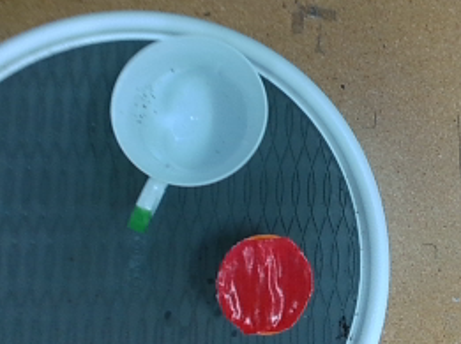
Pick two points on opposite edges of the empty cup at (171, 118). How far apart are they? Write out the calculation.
Physical span ≈ 7.3 cm
Opposite edges: (120, 145), (258, 75)
Span in pixels = √((258 - 120)² + (145 - 75)²) = 155 px
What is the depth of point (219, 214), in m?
0.329
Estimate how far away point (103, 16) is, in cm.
32.4
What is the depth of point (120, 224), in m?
0.323
